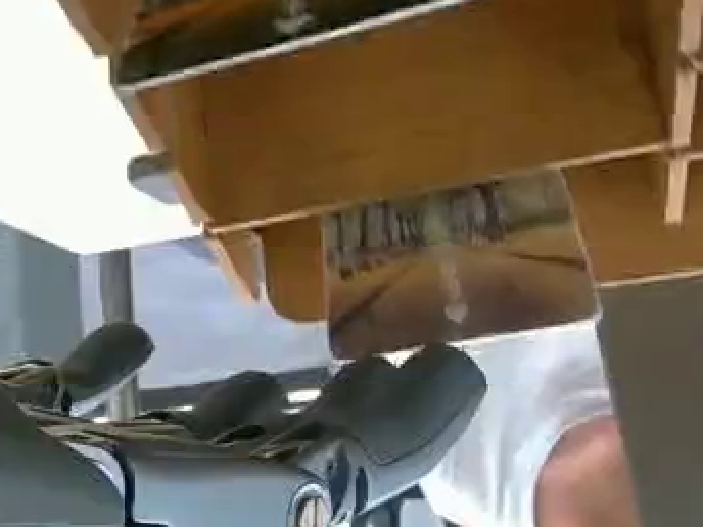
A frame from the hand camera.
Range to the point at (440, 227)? 197 mm.
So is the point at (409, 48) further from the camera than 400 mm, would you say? No.
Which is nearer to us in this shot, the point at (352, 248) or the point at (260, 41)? The point at (260, 41).
